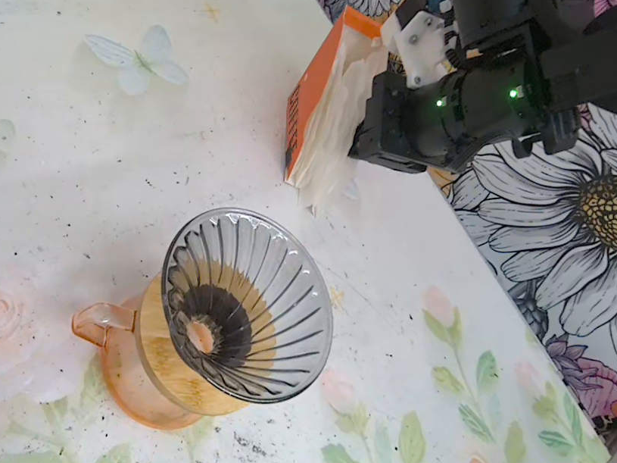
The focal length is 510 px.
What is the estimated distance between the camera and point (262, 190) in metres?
0.55

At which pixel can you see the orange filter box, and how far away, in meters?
(317, 93), 0.549 meters

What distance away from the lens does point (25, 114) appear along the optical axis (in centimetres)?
42.8

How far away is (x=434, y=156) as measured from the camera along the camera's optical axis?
1.535ft

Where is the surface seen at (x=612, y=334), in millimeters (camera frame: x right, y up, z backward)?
(352, -117, -721)

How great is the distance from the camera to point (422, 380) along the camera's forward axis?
564 millimetres

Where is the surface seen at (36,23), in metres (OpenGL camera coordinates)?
(-0.280, 0.202, -0.480)

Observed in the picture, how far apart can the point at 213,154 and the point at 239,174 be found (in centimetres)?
3.4

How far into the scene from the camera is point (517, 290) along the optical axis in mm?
783

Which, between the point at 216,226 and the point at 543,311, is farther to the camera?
the point at 543,311

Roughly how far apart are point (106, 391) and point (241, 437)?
4.67 inches

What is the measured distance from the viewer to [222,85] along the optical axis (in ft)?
1.95

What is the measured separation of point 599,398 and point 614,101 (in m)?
0.52

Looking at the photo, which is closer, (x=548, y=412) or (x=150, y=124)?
(x=150, y=124)

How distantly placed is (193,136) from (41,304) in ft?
0.79

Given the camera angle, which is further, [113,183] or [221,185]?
[221,185]

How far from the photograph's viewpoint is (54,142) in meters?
0.43

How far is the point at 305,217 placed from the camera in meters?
0.57
